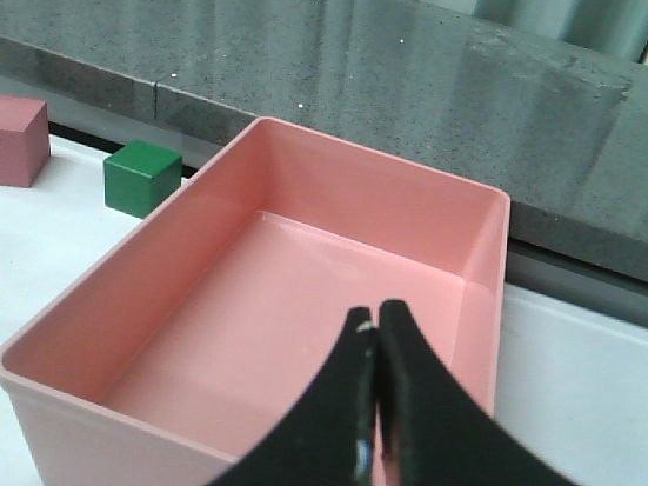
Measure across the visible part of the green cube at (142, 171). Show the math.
Actual size: about 6.6 cm
Endpoints: (130, 213), (150, 144)
Size in the image = sqrt((150 - 130)^2 + (213 - 144)^2) = 72 px
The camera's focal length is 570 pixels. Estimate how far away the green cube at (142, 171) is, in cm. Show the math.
Depth = focal length * actual size / size in the image = 570 * 6.6 / 72 = 52.2 cm
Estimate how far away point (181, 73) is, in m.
0.580
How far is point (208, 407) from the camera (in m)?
0.378
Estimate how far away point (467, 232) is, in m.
0.526
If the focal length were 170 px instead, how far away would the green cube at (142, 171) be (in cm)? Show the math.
Depth = focal length * actual size / size in the image = 170 * 6.6 / 72 = 15.6 cm
